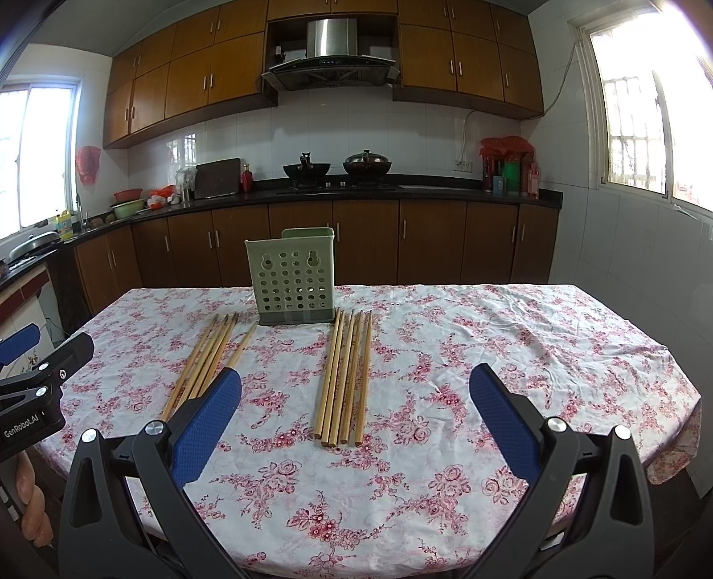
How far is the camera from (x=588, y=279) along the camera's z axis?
4.107 feet

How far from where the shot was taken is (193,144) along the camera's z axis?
1815mm

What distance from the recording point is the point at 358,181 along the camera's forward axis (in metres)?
1.706

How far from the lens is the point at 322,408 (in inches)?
10.71

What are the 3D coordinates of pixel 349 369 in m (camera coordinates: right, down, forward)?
(-0.009, 0.101, 0.337)

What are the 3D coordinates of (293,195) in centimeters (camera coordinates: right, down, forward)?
(-35.9, -54.2, 149.5)

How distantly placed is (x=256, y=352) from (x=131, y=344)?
0.824 feet

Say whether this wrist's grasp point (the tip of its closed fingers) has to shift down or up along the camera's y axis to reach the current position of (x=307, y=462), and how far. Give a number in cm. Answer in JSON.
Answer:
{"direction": "down", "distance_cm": 12.0}

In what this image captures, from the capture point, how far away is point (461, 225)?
1550mm

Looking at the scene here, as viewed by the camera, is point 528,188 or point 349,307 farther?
point 528,188

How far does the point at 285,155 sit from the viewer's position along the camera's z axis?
1.895 m

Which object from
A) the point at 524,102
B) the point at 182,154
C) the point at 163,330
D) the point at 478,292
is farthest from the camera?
the point at 182,154

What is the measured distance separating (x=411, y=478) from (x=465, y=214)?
1.585 meters

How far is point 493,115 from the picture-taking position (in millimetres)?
1741

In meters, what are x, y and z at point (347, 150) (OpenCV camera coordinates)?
(-0.064, -1.045, 1.893)

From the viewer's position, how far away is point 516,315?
0.458 metres

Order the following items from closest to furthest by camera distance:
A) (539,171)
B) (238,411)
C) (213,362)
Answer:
(238,411)
(213,362)
(539,171)

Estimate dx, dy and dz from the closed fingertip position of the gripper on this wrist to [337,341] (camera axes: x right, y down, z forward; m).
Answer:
(-0.028, 0.038, 0.260)

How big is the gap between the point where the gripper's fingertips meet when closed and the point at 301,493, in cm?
15.1

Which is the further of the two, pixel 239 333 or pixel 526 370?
pixel 239 333

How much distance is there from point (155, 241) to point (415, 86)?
2047 mm

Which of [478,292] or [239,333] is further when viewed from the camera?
[478,292]

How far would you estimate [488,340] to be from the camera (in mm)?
392

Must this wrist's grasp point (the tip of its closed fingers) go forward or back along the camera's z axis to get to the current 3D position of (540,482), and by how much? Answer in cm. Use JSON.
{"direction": "back", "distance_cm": 8.7}

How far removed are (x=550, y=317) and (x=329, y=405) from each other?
44.8 centimetres

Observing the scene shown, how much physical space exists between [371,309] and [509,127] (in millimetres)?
2287

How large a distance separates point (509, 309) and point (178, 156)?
2607 mm
